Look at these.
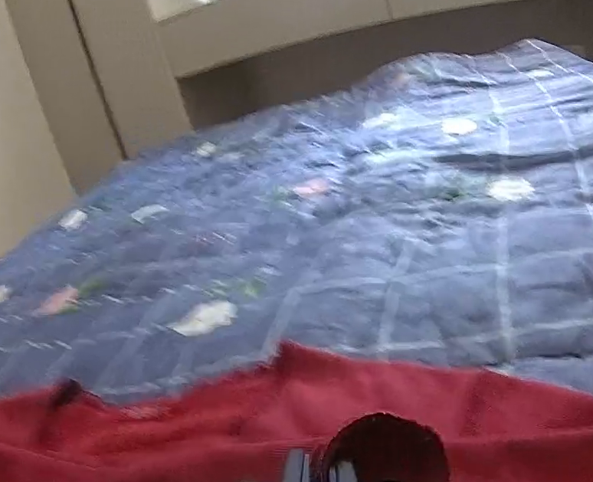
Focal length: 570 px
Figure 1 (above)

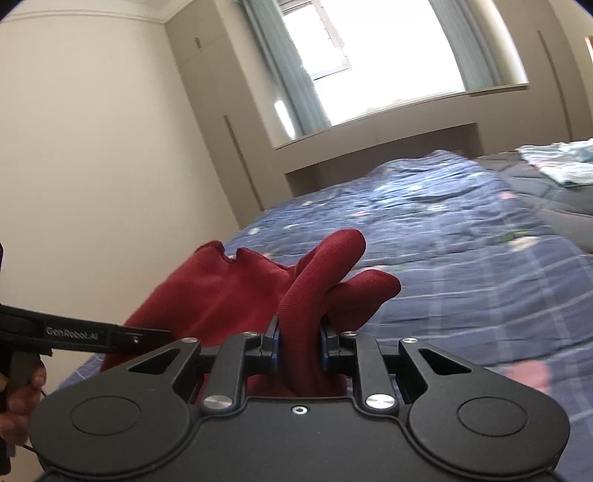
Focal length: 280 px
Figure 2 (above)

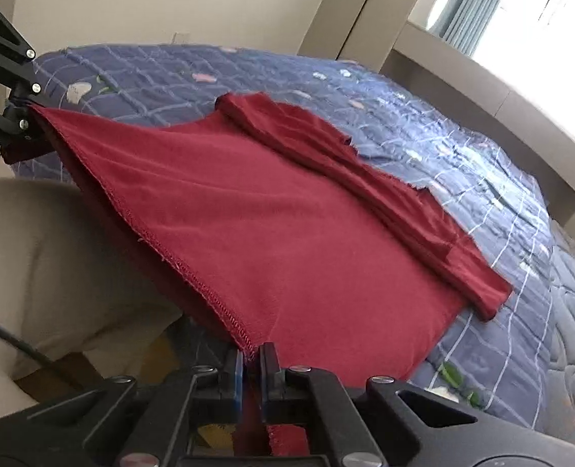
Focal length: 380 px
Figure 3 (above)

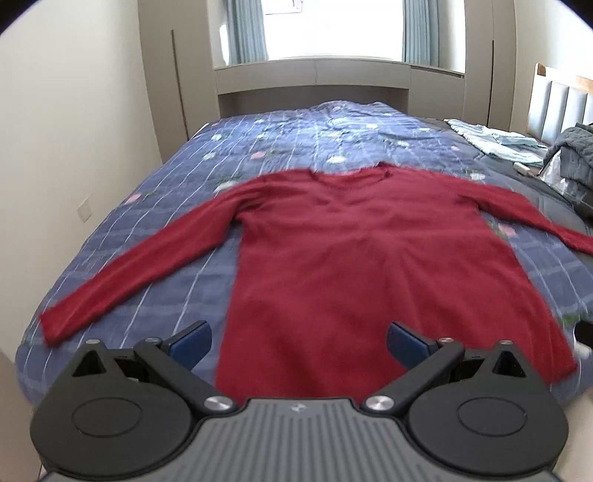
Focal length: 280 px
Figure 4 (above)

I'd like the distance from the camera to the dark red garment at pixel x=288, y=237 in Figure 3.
35 cm
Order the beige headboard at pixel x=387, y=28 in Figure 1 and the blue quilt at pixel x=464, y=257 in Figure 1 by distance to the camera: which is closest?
the blue quilt
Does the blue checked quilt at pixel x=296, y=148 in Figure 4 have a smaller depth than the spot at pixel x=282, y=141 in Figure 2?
yes
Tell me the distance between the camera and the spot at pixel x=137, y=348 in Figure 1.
41 cm
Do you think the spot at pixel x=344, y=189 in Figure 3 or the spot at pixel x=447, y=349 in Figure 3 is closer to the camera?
the spot at pixel x=447, y=349 in Figure 3
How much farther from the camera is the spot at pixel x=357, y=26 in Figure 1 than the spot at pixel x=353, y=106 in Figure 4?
34 cm
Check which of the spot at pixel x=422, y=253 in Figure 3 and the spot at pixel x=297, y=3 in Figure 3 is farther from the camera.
the spot at pixel x=297, y=3 in Figure 3
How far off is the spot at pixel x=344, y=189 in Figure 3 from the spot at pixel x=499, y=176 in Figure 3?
95 cm
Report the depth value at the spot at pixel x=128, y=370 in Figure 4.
8 cm
